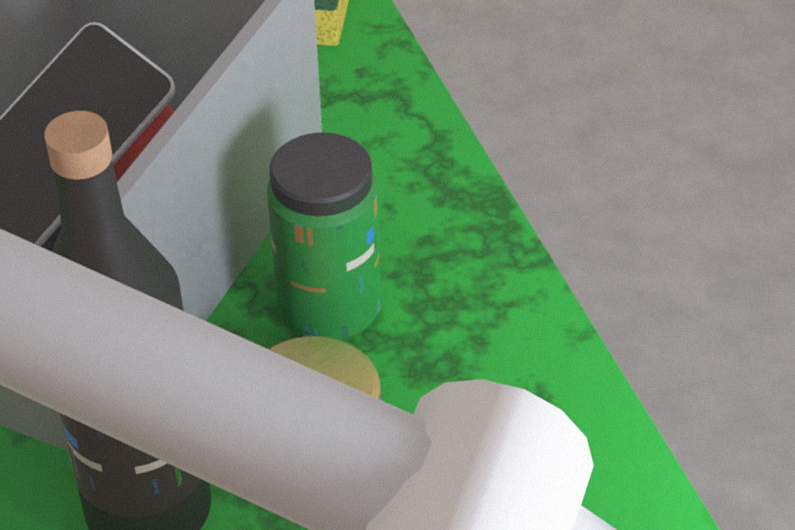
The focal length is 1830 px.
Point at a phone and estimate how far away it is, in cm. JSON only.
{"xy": [61, 89], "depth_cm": 111.4}
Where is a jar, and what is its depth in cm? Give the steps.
Pixel: (325, 235)
Edge pixels: (320, 132), (326, 336)
Size in the image = √((326 − 320)² + (336 − 132)²) = 204 px
Real size ≈ 13.4 cm
Depth = focal length × real size ÷ size in the image = 1830 × 13.4 ÷ 204 = 120.2 cm
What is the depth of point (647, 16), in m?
2.822
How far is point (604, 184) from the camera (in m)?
2.571
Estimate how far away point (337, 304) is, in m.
1.150
